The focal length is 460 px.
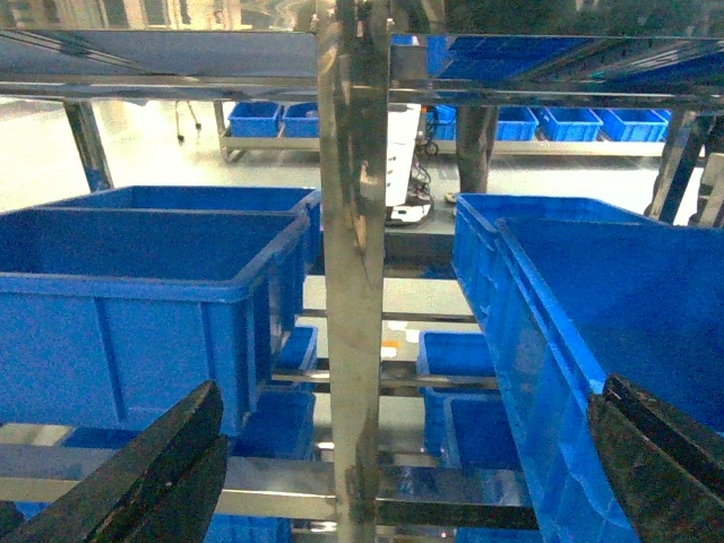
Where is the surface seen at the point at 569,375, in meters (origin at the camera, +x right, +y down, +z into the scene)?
(0.141, 0.065, 0.326)

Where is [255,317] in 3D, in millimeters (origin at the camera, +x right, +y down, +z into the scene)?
(-121, 34, 474)

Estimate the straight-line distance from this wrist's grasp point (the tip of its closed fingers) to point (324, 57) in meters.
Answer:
0.197

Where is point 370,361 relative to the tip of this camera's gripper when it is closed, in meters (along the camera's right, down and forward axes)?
(-0.010, 0.033, 0.226)

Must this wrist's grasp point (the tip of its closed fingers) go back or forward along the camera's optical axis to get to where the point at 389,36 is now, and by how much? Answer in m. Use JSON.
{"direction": "forward", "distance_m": 0.132}

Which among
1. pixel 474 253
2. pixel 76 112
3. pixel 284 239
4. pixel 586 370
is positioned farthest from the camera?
pixel 76 112

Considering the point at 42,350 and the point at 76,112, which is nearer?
the point at 42,350

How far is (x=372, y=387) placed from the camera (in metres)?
0.341

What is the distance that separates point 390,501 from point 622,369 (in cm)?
36.6

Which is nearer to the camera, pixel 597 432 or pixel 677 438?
pixel 677 438

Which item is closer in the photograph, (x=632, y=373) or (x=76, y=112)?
(x=632, y=373)

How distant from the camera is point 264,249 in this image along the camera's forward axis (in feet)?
1.695

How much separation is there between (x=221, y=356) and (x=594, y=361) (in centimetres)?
32.0

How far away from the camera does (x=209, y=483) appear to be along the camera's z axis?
3.74 inches

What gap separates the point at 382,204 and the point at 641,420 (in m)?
0.202

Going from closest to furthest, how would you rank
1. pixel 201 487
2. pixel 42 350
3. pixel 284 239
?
1. pixel 201 487
2. pixel 42 350
3. pixel 284 239

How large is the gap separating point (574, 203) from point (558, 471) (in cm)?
85.1

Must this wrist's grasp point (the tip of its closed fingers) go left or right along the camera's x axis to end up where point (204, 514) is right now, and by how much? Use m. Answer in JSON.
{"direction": "left", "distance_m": 0.043}

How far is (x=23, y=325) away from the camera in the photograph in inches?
17.06

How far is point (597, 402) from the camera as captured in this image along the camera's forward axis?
0.337 feet

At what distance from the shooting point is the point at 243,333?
0.447 meters

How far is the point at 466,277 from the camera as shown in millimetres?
783

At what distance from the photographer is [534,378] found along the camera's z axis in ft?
1.341

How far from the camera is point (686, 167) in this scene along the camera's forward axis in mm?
959

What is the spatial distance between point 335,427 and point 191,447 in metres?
0.296

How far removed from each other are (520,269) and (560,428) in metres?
0.197

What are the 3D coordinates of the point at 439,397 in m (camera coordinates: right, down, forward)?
(0.139, 0.235, 0.948)
